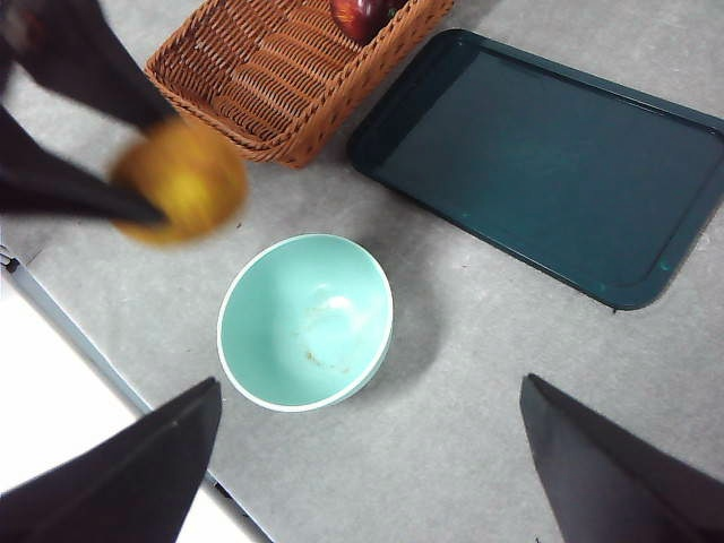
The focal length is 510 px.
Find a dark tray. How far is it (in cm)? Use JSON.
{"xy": [543, 158], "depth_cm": 39.2}
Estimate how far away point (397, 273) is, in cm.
39.0
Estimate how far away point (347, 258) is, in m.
0.36
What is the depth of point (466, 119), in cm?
42.5
